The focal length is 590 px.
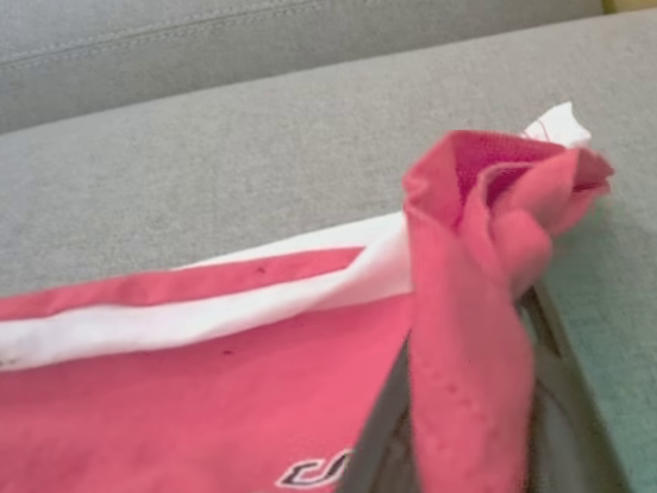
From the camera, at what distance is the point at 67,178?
0.884 ft

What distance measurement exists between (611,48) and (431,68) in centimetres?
8.5

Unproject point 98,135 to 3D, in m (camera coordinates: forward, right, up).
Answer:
(0.288, -0.099, 0.050)

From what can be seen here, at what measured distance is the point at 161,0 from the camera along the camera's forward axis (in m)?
0.42

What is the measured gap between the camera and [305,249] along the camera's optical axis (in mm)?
184

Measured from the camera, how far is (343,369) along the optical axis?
0.15 metres

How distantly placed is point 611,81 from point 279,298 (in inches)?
6.63

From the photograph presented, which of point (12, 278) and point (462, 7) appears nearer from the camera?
point (12, 278)

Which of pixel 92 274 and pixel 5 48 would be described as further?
pixel 5 48

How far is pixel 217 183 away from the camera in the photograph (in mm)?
243

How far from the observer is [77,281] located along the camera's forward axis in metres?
0.23

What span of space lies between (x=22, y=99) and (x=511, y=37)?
33.7 cm

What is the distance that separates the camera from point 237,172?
0.25 meters

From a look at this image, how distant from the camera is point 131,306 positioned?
7.09 inches

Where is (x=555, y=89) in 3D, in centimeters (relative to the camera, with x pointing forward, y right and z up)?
(23.5, 9.5, 6.7)

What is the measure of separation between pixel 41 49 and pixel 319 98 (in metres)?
0.25

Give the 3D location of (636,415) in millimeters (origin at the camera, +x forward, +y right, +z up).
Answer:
(142, 80, -45)

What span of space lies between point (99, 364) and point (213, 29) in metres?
0.30

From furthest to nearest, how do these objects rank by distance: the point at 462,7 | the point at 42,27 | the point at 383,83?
the point at 42,27
the point at 462,7
the point at 383,83

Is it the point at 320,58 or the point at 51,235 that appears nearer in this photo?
the point at 51,235

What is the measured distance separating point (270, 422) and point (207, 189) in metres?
0.12

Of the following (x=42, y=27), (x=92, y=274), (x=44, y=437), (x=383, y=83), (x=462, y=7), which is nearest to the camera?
(x=44, y=437)

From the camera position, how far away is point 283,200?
22.5cm
